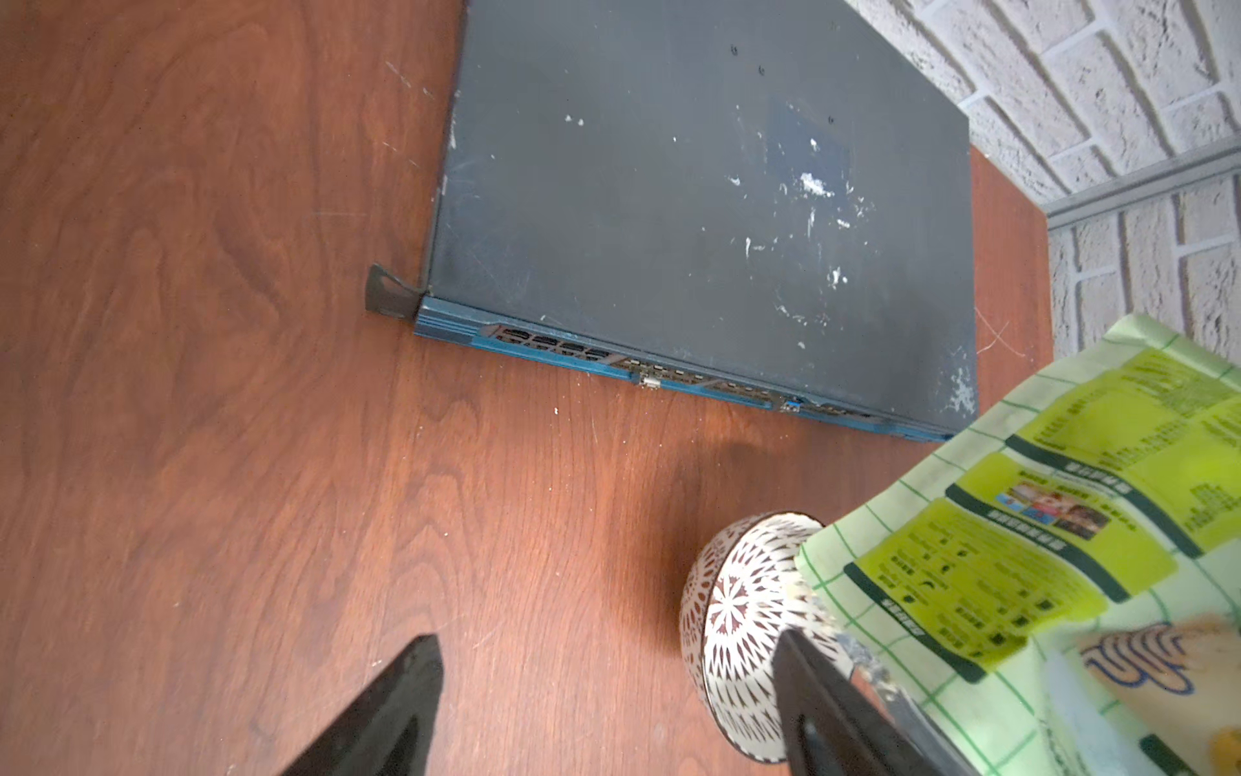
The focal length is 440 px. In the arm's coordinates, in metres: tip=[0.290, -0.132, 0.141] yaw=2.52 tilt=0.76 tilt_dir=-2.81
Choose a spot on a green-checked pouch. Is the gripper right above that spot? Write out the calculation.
Green-checked pouch: pixel (1008, 537)
Where the gripper would land: (478, 546)
Error right in the image ~ 0.195 m
Error up in the image ~ 0.007 m
Image right, in the arm's axes = (cos(yaw), sin(yaw)) = (cos(2.52), sin(2.52)) = (-0.813, 0.582)
Image up, in the arm's axes = (-sin(yaw), cos(yaw)) = (-0.582, -0.813)
Move = error right * image right + error up * image up = 0.195 * (-0.813, 0.582) + 0.007 * (-0.582, -0.813) = (-0.163, 0.108) m
New position = tip + move = (0.290, -0.132) + (-0.163, 0.108) = (0.127, -0.024) m
Length of the move = sqrt((-0.163)**2 + 0.108**2) = 0.196 m
Lined up (within 0.02 m)? 0.196 >= 0.02, so no
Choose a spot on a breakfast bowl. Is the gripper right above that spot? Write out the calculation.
Breakfast bowl: pixel (732, 604)
Where the gripper would land: (478, 546)
Error right in the image ~ 0.142 m
Error up in the image ~ -0.041 m
Image right, in the arm's axes = (cos(yaw), sin(yaw)) = (cos(2.52), sin(2.52)) = (-0.813, 0.582)
Image up, in the arm's axes = (-sin(yaw), cos(yaw)) = (-0.582, -0.813)
Move = error right * image right + error up * image up = 0.142 * (-0.813, 0.582) + (-0.041) * (-0.582, -0.813) = (-0.092, 0.116) m
New position = tip + move = (0.290, -0.132) + (-0.092, 0.116) = (0.198, -0.016) m
Length of the move = sqrt((-0.092)**2 + 0.116**2) = 0.148 m
Lined up (within 0.02 m)? 0.148 >= 0.02, so no
